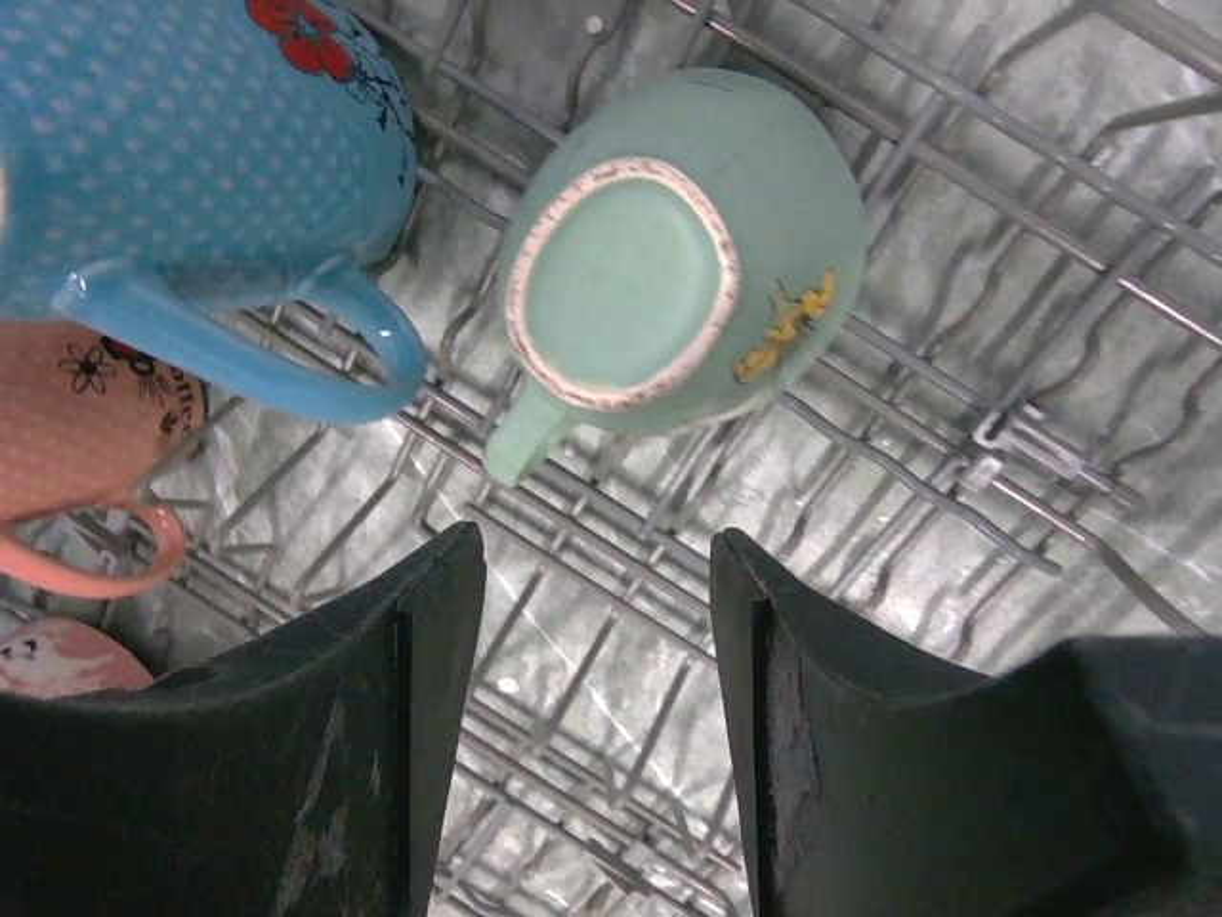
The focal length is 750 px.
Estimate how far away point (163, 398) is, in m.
0.239
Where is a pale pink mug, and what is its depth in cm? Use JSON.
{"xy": [96, 409], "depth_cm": 21.8}
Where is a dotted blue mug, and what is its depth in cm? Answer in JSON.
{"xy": [210, 157], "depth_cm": 14.6}
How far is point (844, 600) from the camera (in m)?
0.236
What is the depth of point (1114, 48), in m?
0.174
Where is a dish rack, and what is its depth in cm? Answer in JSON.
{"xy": [986, 472], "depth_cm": 19.9}
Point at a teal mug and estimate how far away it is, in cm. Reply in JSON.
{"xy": [684, 239], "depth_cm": 13.7}
